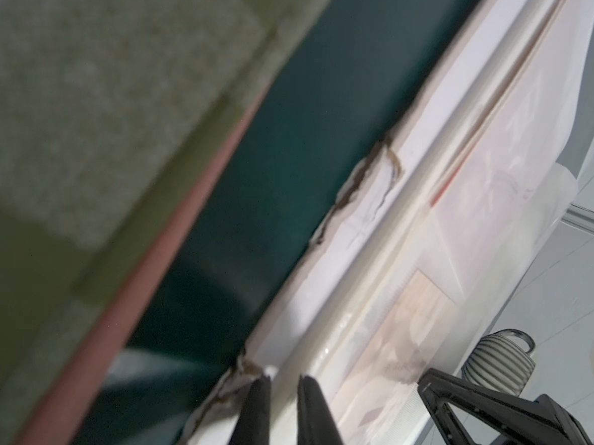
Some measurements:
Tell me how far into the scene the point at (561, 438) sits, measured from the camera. 20.1 cm.
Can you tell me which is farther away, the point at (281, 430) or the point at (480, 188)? The point at (480, 188).
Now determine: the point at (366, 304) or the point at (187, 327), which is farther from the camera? The point at (366, 304).
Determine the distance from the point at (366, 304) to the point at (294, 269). 3.1 cm.
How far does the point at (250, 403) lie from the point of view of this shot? 8.2 cm.
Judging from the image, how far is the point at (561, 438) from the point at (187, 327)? 23.6 cm.
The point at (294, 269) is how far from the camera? 8.8 cm.
